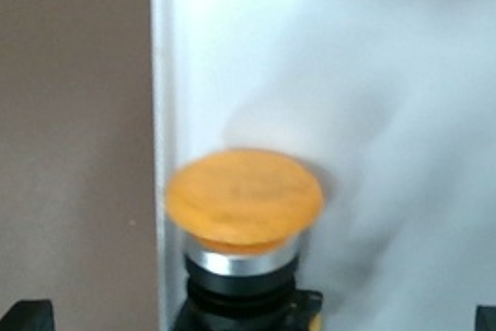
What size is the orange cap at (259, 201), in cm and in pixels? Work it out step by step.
Actual size ≈ 3.8 cm
Endpoints: (166, 201), (322, 201)
Apparent size = 322 - 166 = 156 px
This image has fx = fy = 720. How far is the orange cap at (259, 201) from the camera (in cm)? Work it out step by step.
Distance = focal length * actual size / apparent size = 720 * 3.8 / 156 = 17.5 cm
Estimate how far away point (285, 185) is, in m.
0.18
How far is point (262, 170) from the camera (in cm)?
18.4
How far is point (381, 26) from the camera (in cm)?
17.8
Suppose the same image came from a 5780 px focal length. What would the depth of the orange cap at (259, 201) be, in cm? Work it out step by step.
Distance = focal length * actual size / apparent size = 5780 * 3.8 / 156 = 140.8 cm
